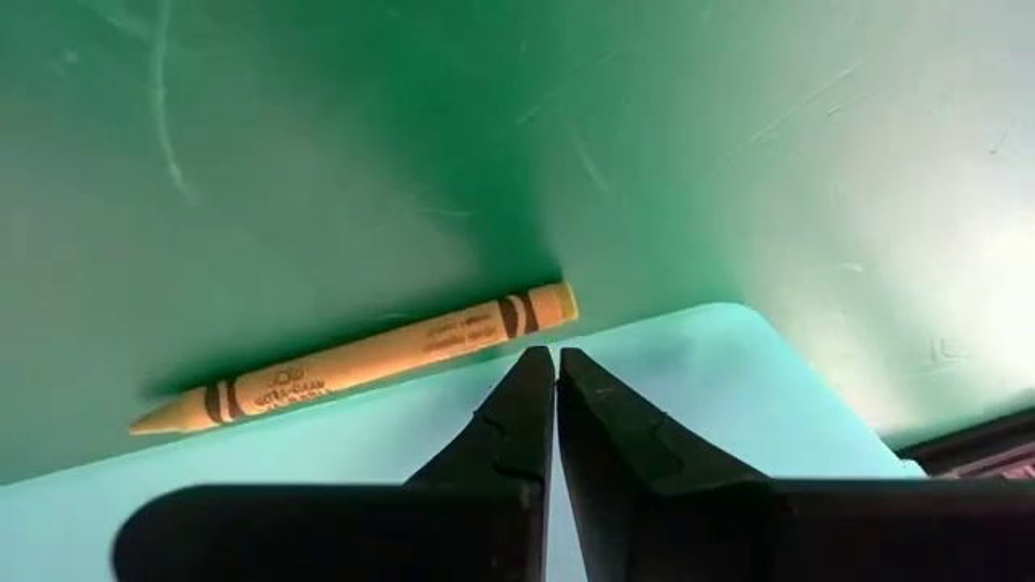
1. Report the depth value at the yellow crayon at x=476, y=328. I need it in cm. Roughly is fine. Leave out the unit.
11
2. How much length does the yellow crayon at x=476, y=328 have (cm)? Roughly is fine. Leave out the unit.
10
